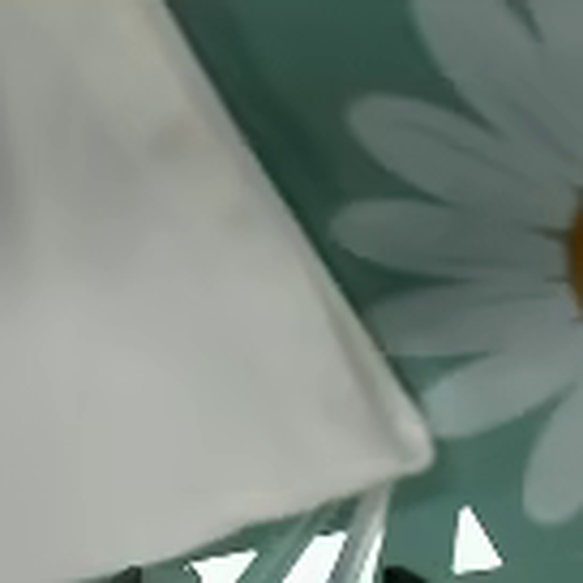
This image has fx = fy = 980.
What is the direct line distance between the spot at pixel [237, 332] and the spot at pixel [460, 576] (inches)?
~3.1 inches
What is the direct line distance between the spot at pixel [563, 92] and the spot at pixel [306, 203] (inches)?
~2.1 inches
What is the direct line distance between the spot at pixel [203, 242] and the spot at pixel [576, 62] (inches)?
~3.3 inches
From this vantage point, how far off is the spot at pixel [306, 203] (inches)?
~7.8 inches
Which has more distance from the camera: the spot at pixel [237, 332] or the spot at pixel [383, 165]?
the spot at pixel [237, 332]
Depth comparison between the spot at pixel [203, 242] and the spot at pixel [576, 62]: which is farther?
the spot at pixel [203, 242]
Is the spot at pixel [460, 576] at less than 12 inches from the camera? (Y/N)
Y
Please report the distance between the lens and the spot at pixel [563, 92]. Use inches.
~6.7 inches
